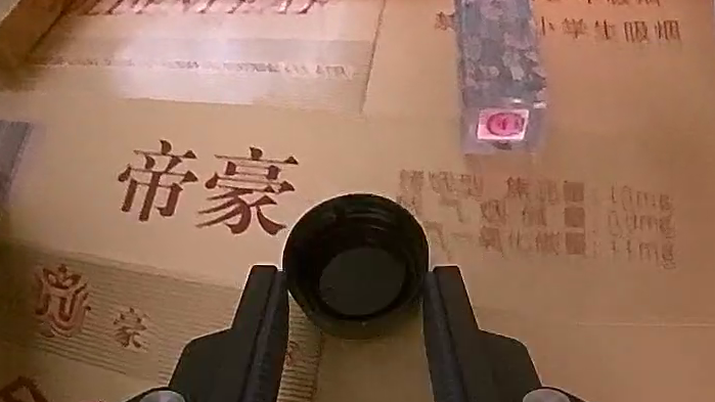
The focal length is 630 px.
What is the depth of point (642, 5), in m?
0.174
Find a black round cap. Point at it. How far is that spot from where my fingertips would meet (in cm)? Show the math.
Where the fingertips would meet: pixel (365, 295), depth ≈ 12.9 cm
Black round cap: pixel (357, 259), depth ≈ 13.0 cm
Ahead = object depth - fingertip depth = 13.0 - 12.9 = 0.1 cm
Right of the fingertips ≈ -0.2 cm
Down from the fingertips ≈ -0.8 cm
Straight-line distance = sqrt(ahead^2 + right^2 + down^2) = sqrt(0.1^2 + (-0.2)^2 + (-0.8)^2) = 0.8 cm
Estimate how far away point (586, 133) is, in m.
0.152
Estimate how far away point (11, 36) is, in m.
0.185
